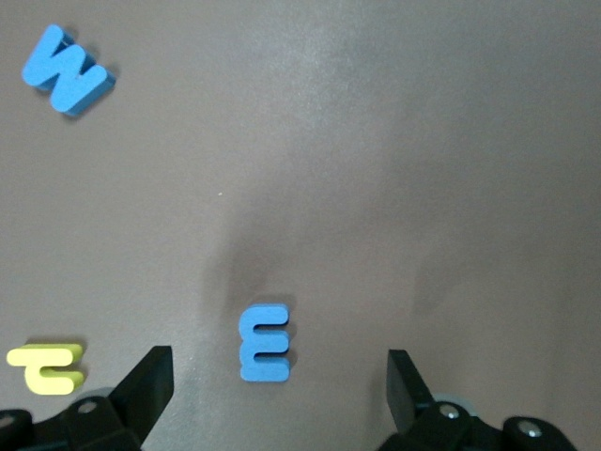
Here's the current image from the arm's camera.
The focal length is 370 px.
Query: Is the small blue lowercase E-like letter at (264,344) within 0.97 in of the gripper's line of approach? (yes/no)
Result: Yes
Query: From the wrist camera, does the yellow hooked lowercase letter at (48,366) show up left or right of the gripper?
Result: Left
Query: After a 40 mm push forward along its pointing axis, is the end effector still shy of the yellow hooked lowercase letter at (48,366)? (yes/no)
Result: No
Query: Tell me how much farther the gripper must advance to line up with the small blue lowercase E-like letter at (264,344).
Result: Approx. 1.1 cm
